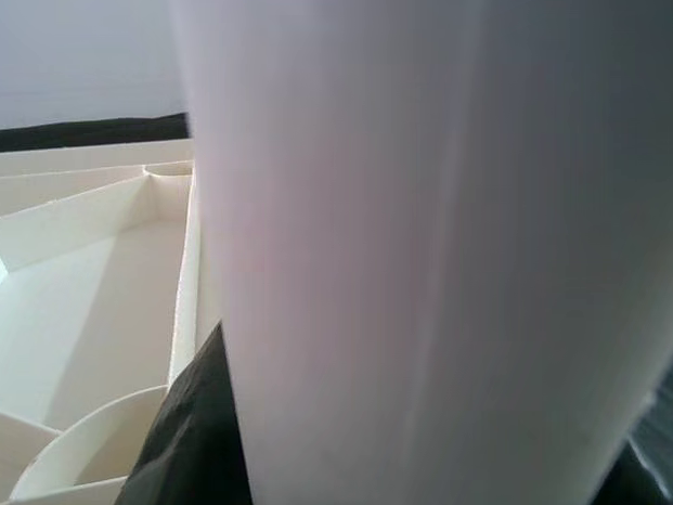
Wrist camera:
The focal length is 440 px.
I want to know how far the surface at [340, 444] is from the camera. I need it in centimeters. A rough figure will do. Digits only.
6

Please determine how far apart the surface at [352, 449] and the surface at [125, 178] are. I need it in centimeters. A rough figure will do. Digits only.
27

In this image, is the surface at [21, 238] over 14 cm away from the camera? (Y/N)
Y

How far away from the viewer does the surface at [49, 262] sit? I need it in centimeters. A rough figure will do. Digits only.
24

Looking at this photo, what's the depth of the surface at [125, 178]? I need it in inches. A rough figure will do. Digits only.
11

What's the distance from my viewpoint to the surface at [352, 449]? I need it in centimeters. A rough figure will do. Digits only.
6

